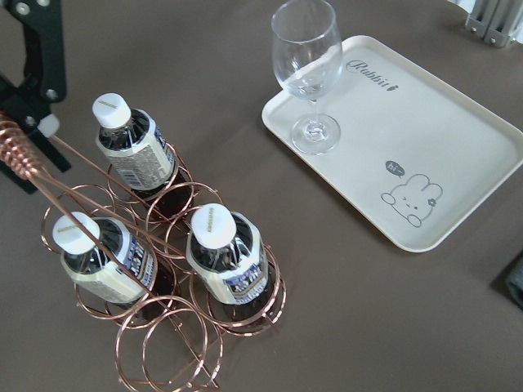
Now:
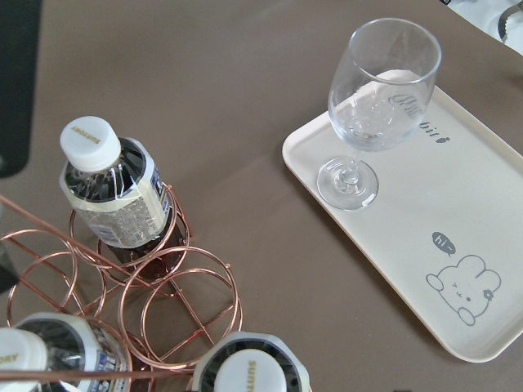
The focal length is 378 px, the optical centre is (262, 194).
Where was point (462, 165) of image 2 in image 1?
[409, 106]
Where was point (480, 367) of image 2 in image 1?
[427, 257]
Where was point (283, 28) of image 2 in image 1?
[258, 20]
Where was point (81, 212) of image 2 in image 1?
[111, 159]
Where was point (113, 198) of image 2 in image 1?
[130, 146]
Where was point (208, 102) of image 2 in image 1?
[203, 88]
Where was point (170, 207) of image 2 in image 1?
[174, 160]
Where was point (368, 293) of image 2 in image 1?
[336, 213]
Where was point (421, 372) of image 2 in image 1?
[379, 264]
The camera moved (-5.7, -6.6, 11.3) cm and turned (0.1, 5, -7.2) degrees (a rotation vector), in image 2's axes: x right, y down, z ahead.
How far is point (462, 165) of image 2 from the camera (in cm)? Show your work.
Match in image 1: (409, 106)
Lens distortion: small
With the camera's turn undone = (409, 106) rotated by (-0.1, -5, 7.2) degrees = (382, 126)
Disparity in x = 382 - 462 = -80 px
Pixels from centre = 382 - 262 = 120 px
Depth = (focal length * move right - pixels from centre * move ahead) / disparity = (378 * (-5.7) - 120 * 11.3) / (-80) = (-2154.6 - 1356) / (-80) = -3510.6 / (-80) = 43.9 cm
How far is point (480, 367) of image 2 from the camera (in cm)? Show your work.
Match in image 1: (427, 257)
Lens distortion: small
With the camera's turn undone = (427, 257) rotated by (-0.1, -5, 7.2) degrees = (380, 273)
Disparity in x = 380 - 480 = -100 px
Pixels from centre = 380 - 262 = 118 px
Depth = (focal length * move right - pixels from centre * move ahead) / disparity = (378 * (-5.7) - 118 * 11.3) / (-100) = (-2154.6 - 1333.4) / (-100) = -3488 / (-100) = 34.9 cm
